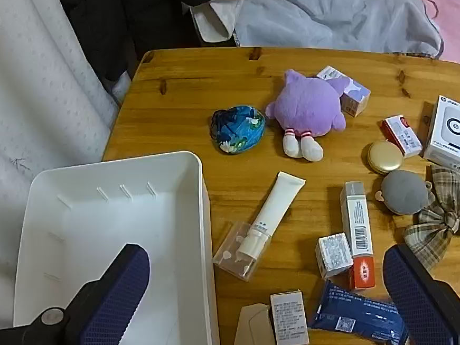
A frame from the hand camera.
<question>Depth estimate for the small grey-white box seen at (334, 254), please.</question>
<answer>0.340 m</answer>
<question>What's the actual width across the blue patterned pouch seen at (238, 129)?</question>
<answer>0.082 m</answer>
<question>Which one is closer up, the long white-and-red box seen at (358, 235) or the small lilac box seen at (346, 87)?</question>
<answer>the long white-and-red box</answer>
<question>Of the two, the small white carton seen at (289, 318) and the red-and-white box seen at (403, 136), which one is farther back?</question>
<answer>the red-and-white box</answer>
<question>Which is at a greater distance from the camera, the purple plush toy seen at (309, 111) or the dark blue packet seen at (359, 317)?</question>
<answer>the purple plush toy</answer>
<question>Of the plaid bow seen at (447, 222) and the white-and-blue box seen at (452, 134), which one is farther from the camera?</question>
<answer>the white-and-blue box</answer>
